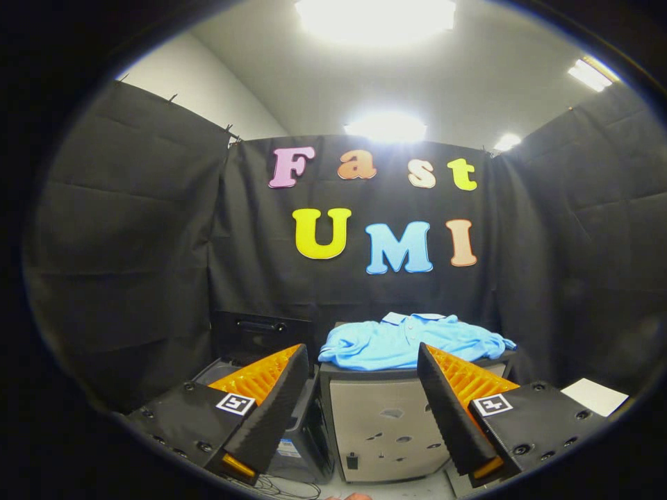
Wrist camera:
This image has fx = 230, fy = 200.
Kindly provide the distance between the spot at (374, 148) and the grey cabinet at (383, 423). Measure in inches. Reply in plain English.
Estimated: 60.0 inches.
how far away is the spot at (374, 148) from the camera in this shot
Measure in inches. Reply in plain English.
Estimated at 51.4 inches.
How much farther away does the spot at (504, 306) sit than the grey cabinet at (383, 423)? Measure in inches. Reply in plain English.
by 23.9 inches
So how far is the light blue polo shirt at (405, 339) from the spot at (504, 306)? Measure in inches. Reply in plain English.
It comes to 36.0 inches.
